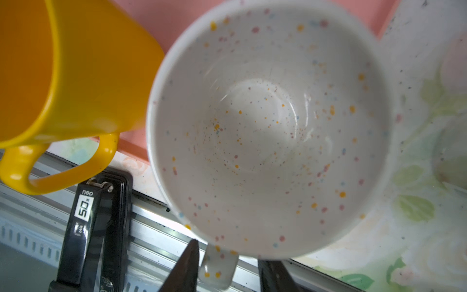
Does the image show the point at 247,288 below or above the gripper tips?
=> below
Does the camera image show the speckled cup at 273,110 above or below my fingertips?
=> above
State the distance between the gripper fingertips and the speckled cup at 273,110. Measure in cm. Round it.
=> 9
